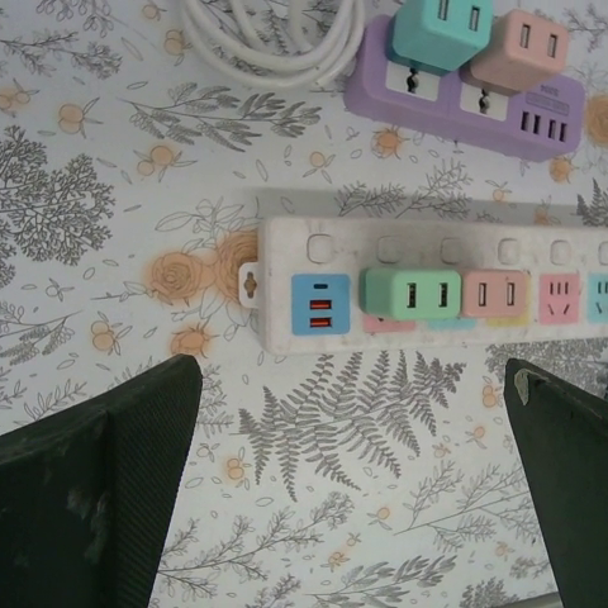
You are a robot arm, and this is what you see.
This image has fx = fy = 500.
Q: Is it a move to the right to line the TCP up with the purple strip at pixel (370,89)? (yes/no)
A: yes
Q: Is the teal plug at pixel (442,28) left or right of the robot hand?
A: right
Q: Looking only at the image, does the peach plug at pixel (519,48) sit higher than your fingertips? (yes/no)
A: yes
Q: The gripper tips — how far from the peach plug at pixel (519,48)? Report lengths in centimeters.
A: 20.8 centimeters
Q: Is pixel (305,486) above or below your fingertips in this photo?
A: below
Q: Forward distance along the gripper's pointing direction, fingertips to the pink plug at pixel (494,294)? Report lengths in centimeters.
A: 9.4 centimeters
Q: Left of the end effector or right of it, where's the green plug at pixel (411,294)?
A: right
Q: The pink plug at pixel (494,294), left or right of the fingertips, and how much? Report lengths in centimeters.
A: 7.7 centimeters to the right
